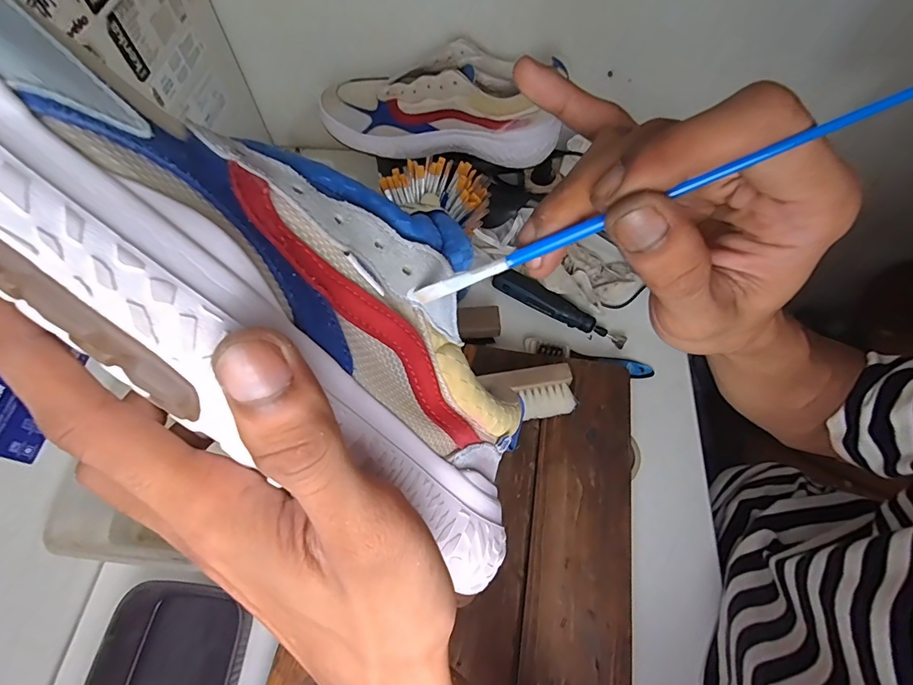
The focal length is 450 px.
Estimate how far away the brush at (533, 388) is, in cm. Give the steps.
Opposite edges: (479, 381), (569, 367)
True span parallel to the image plane ≈ 9.1 cm
Apparent span = sqrt((569 - 479)^2 + (381 - 367)^2) = 91 px
Distance = focal length * true span / apparent span = 450 * 9.1 / 91 = 45.0 cm
